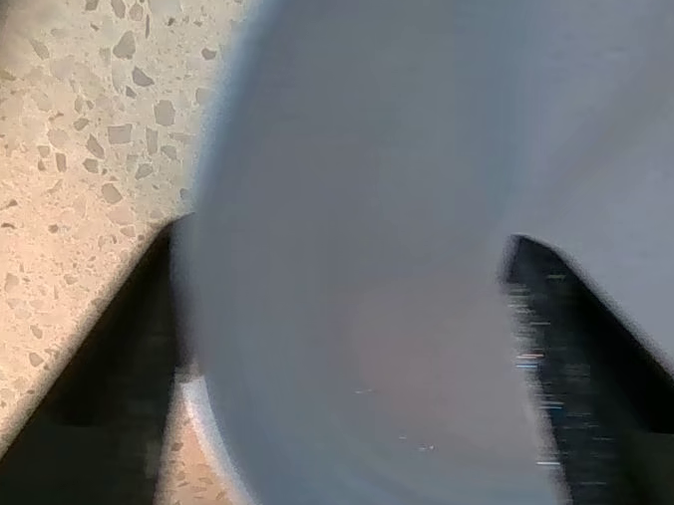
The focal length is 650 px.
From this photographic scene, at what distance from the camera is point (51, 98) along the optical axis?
119mm

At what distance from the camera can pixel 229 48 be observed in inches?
4.91

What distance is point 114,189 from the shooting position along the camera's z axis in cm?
12.8

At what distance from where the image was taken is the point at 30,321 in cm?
13.1

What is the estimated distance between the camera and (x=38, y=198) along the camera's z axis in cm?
12.4

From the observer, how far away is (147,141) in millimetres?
126

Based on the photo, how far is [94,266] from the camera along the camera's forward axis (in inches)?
5.19

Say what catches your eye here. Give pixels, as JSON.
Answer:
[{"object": "light-blue plate", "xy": [554, 100]}]

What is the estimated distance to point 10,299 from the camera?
0.421 feet
